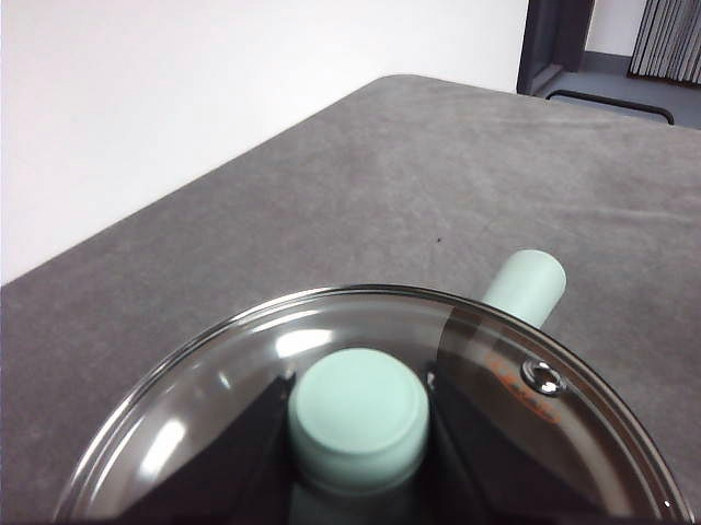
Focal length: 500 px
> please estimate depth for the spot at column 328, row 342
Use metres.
I'd estimate 0.183 m.
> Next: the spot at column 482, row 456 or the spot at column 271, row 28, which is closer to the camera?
Looks like the spot at column 482, row 456.
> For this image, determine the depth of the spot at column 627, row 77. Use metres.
The camera is 2.864 m from the spot at column 627, row 77.
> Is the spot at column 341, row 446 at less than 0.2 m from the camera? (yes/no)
yes
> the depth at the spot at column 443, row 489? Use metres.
It's roughly 0.096 m from the lens.
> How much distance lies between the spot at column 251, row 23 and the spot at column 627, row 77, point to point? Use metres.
Best guess: 2.955 m.
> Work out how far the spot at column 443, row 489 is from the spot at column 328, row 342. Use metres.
~0.092 m
